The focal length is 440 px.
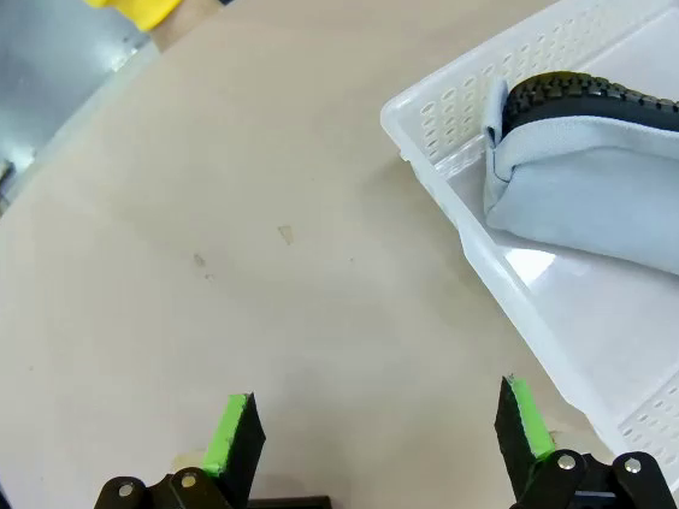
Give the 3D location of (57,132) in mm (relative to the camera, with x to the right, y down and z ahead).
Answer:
(-970, -424, 1248)

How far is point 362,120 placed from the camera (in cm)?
26.4

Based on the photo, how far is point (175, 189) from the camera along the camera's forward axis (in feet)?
0.929

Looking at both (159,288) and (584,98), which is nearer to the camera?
(584,98)

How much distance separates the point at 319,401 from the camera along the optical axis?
24.2 cm

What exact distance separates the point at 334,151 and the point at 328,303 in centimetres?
9.3

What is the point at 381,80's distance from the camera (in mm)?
266

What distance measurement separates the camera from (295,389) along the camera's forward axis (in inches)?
9.68

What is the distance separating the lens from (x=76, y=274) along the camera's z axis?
29.1 centimetres

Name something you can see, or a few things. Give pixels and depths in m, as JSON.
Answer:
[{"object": "white basket", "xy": [447, 111], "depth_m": 0.200}]

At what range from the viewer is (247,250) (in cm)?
26.5

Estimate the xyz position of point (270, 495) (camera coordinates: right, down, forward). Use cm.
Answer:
(-4.3, 14.7, 23.8)

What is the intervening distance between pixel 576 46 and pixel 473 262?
6.08 inches

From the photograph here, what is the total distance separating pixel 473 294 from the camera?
0.769 feet

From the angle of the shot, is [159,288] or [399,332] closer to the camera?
[399,332]

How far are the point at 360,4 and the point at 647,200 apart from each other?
8.99 inches

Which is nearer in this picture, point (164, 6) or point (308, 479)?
point (308, 479)

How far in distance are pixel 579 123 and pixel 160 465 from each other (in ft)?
1.014
